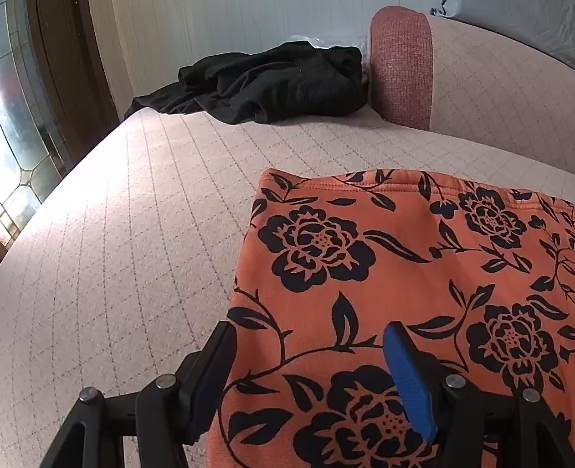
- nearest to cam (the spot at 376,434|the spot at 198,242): the spot at 376,434
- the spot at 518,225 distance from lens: 20 cm
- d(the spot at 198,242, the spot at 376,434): 20 cm
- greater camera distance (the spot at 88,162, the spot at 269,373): the spot at 88,162
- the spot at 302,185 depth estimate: 24 cm
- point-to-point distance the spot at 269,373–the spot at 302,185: 16 cm
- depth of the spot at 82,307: 19 cm
